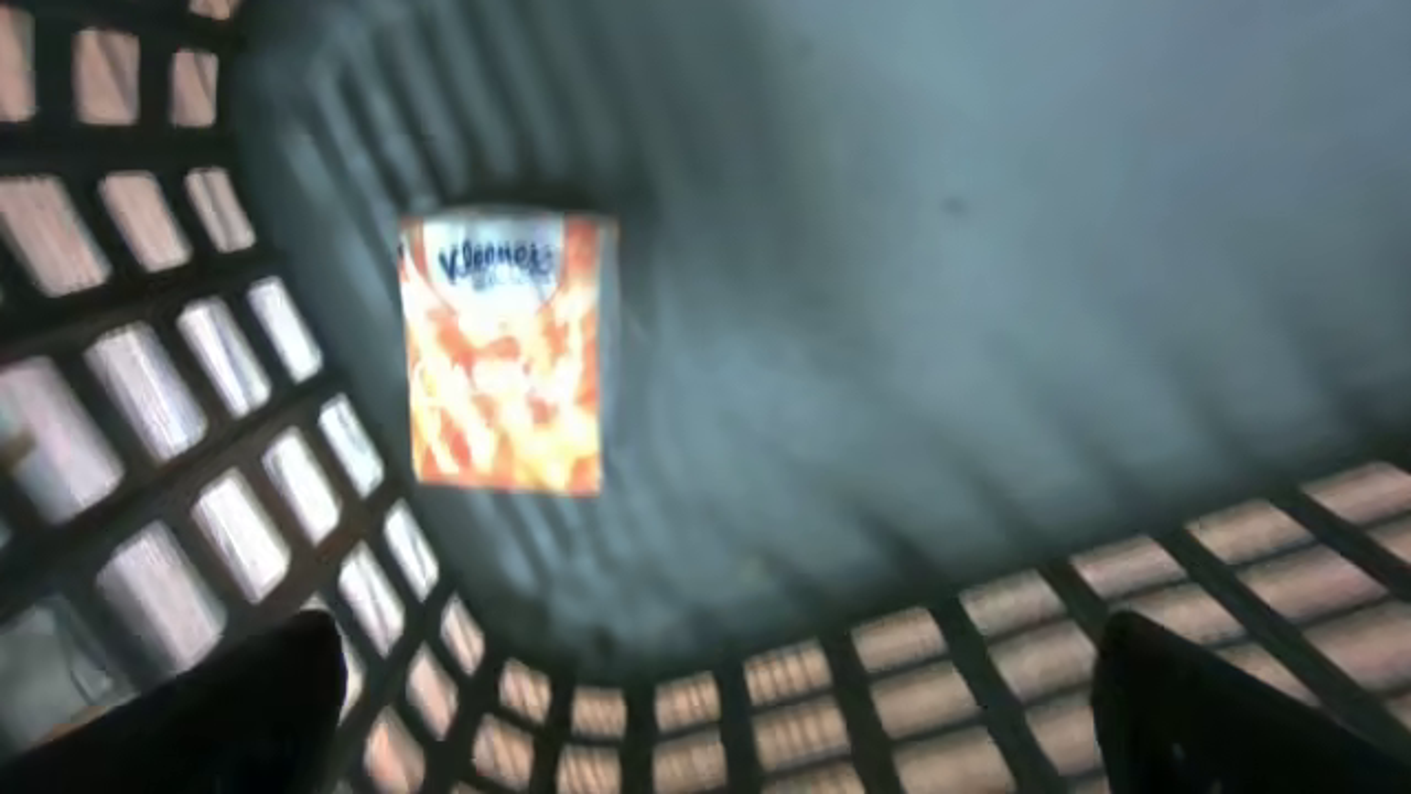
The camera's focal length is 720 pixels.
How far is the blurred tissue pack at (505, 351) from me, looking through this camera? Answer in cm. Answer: 18.8
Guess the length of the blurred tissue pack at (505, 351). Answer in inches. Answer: 3.0
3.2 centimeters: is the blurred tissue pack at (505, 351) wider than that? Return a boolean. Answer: true
